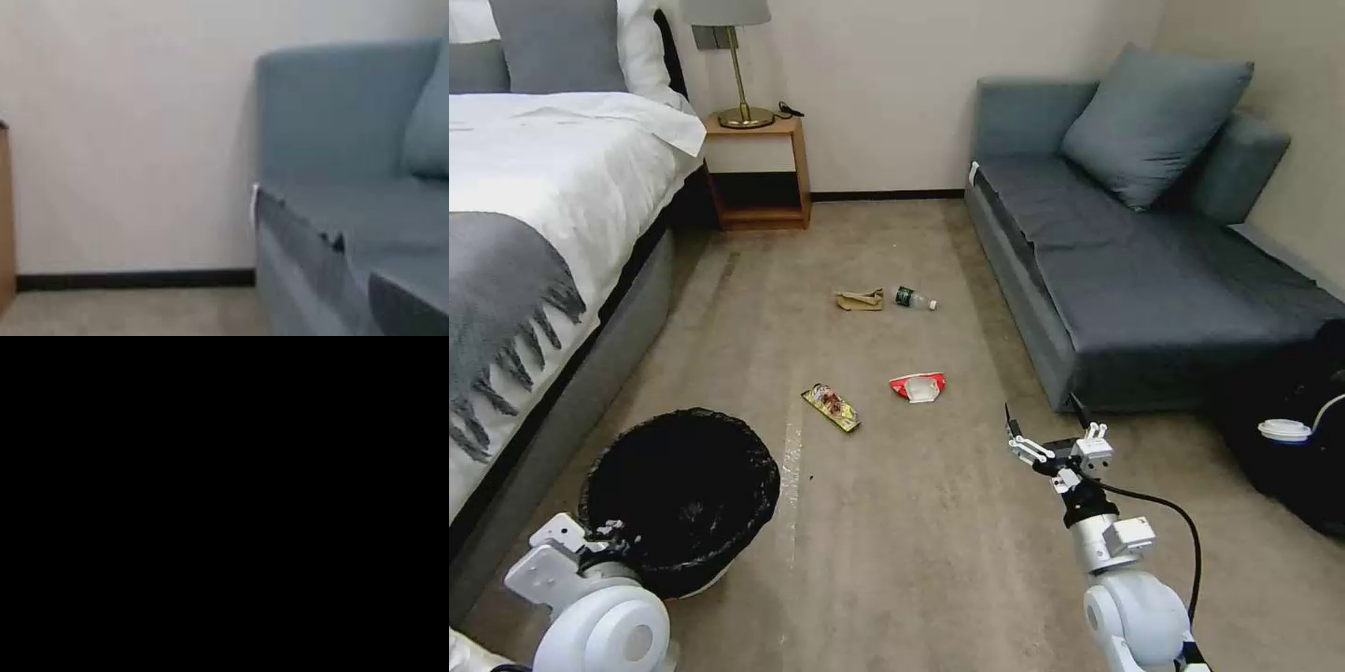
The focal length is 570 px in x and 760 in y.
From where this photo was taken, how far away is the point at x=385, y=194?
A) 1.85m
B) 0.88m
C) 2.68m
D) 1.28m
D

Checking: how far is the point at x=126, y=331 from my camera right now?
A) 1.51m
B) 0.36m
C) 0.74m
A

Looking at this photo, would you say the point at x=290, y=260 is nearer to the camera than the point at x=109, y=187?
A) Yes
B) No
A

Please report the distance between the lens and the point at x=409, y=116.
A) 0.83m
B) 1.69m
B

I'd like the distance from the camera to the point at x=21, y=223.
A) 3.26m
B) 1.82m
B

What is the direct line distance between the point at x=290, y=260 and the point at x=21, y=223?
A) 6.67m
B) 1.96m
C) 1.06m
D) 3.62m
C

